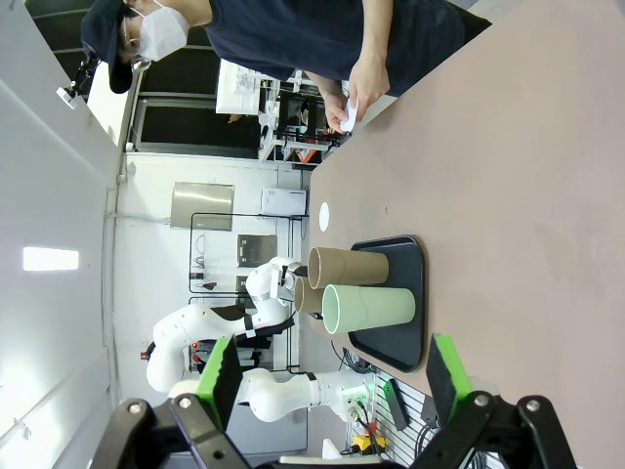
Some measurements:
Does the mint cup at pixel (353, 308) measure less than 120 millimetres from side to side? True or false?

True

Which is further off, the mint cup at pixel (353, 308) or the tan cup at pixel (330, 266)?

The tan cup

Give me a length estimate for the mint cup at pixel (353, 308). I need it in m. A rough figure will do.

0.17 metres

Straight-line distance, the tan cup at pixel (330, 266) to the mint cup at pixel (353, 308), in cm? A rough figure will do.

12 centimetres

